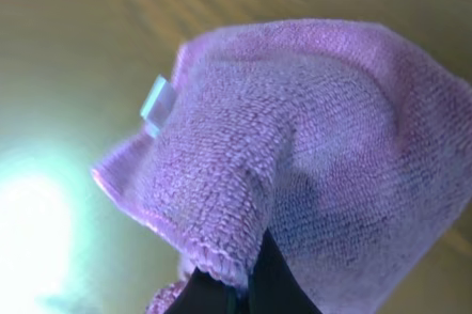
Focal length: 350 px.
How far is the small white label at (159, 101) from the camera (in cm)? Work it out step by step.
Real size: about 3.8 cm
Edge pixels: (145, 130), (169, 82)
Size in the image = sqrt((169 - 145)^2 + (130 - 82)^2) = 54 px
Depth = focal length * real size / size in the image = 350 * 3.8 / 54 = 24.6 cm
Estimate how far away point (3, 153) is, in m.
0.242
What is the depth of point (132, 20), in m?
0.256
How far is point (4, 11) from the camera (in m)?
0.250
